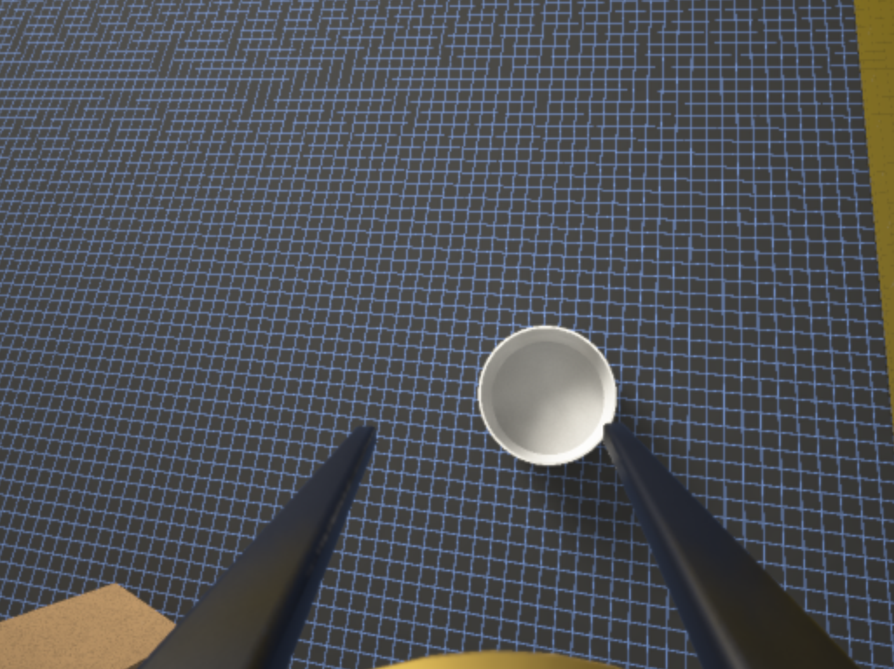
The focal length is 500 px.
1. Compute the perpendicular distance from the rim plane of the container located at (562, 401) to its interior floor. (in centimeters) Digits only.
2.4
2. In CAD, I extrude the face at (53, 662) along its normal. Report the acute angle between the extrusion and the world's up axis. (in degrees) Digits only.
90
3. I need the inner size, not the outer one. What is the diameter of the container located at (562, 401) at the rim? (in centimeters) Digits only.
6.1
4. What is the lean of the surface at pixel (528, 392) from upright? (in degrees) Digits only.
90
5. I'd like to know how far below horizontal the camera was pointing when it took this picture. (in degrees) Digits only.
73
